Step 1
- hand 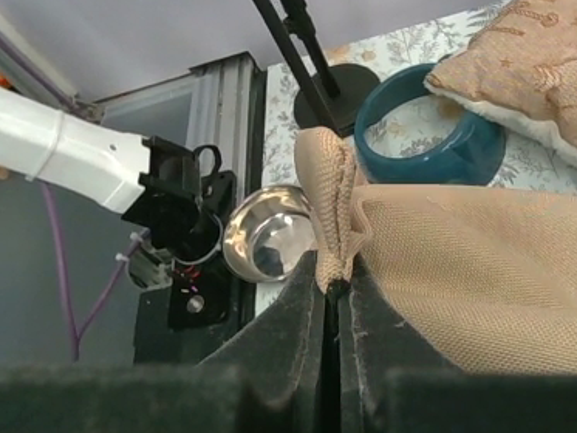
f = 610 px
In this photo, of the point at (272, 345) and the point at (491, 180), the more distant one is the point at (491, 180).
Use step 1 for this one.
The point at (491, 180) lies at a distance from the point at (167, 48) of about 49.9cm.
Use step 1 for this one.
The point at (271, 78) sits 82.7cm from the camera.
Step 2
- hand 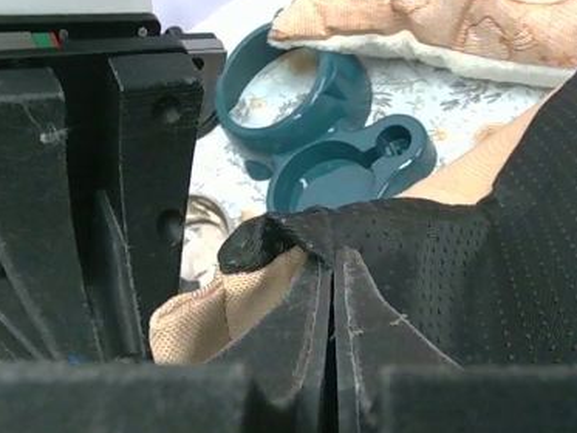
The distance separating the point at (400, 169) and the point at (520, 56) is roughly 14.0cm.
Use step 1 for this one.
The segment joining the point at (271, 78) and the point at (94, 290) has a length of 35.3cm.
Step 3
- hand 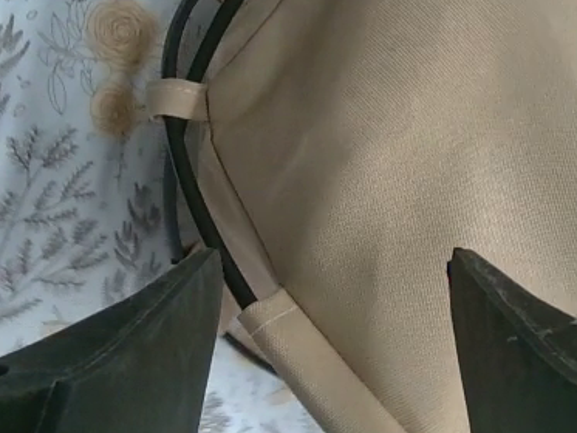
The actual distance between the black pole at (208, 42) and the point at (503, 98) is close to 10.8cm.
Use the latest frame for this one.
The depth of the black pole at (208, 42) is 22.3cm.
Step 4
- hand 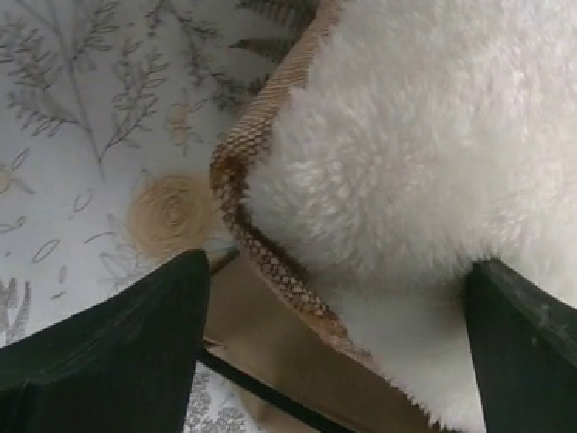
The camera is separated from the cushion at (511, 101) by 13.6cm.
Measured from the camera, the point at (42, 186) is 24.8cm away.
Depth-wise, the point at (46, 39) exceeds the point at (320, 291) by 9.2cm.
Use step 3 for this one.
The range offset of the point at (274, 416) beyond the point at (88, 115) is 10.0cm.
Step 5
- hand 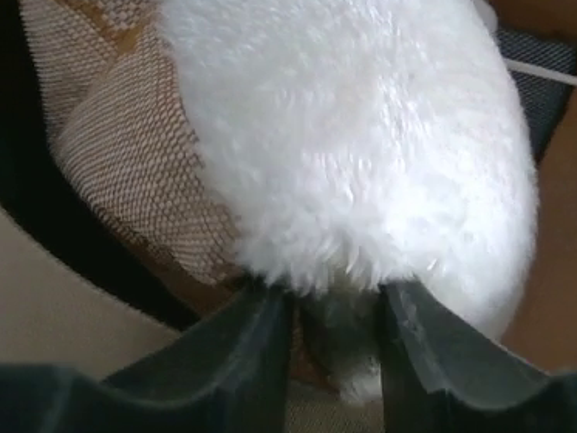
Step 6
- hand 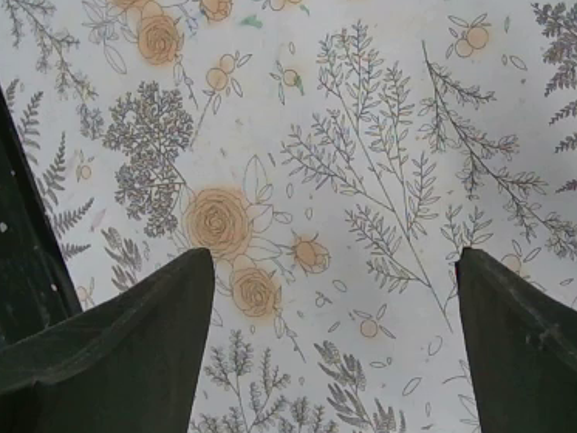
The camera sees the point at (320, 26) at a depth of 29.5cm.
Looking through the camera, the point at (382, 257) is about 29.8cm away.
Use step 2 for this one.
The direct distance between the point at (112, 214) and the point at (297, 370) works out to 10.0cm.
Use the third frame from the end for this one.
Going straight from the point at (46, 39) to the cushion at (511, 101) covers 17.6cm.
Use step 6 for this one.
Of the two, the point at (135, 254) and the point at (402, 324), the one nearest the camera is the point at (402, 324).
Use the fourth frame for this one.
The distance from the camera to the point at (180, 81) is 27.0cm.
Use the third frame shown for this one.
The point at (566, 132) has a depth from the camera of 18.0cm.
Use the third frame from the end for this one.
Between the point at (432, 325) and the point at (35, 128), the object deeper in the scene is the point at (35, 128).
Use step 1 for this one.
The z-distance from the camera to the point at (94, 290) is 74.6cm.
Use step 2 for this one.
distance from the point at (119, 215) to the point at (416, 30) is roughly 43.5cm
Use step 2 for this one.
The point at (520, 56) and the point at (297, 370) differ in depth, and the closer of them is the point at (297, 370).
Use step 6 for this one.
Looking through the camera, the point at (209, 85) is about 32.4cm away.
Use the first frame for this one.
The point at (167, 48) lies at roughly 86.4cm from the camera.
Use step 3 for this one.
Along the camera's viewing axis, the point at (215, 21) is 22.0cm out.
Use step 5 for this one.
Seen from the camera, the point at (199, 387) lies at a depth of 7.0cm.
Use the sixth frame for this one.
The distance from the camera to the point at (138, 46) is 33.9cm.
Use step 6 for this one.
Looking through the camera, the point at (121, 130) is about 35.0cm away.
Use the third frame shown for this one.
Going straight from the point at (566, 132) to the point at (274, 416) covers 31.1cm.
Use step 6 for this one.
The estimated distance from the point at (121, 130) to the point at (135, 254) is 7.1cm.
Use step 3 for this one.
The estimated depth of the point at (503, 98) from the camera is 18.1cm.
